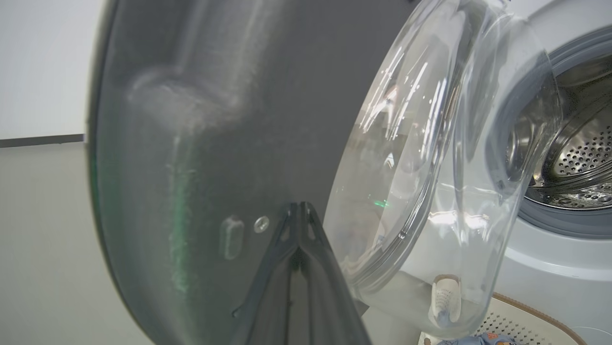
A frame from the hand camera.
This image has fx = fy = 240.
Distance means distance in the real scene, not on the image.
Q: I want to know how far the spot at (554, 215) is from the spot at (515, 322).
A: About 22.8 cm.
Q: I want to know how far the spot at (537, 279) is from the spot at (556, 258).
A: About 5.4 cm.
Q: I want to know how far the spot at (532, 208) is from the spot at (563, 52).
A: About 24.5 cm.
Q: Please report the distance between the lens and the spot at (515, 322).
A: About 43.5 cm.
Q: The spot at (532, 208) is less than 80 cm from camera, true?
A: Yes.
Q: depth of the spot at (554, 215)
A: About 37.2 cm.
